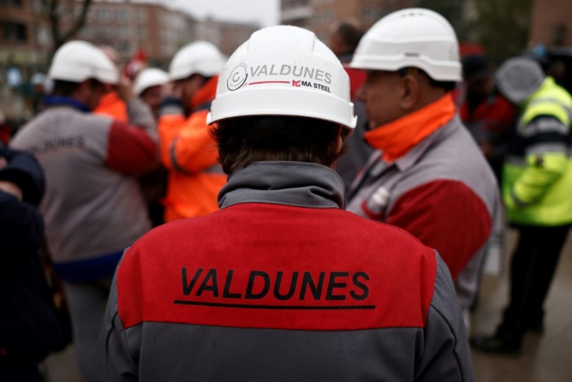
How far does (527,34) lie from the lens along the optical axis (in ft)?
93.0

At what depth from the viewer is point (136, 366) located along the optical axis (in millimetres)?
1187

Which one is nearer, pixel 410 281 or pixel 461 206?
pixel 410 281

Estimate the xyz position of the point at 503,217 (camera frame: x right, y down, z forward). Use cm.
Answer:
(207, 25, 437)

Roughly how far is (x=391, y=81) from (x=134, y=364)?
163 cm

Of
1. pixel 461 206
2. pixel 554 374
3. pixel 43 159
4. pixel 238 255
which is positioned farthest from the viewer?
pixel 554 374

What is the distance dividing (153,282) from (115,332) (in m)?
0.22

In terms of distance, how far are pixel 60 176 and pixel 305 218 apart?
7.57ft

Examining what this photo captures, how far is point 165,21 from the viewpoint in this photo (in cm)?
7781

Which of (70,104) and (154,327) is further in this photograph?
(70,104)

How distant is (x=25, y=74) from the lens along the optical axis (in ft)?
110

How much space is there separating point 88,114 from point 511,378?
12.2 feet

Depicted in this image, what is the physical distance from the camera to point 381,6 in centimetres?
3812

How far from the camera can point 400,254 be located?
3.68 feet

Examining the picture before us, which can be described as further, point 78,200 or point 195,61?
point 195,61

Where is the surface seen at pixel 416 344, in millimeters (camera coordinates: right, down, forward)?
(320, 376, 1128)

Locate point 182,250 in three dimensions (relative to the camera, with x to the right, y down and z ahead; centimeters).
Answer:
(-25, 14, 112)

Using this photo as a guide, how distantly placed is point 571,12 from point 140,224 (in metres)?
24.2

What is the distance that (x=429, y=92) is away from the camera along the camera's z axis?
7.02 ft

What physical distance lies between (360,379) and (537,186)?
2.90 m

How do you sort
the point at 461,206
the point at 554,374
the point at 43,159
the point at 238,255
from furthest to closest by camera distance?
the point at 554,374 > the point at 43,159 > the point at 461,206 > the point at 238,255

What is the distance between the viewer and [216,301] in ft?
3.50

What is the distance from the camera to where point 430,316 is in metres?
1.12
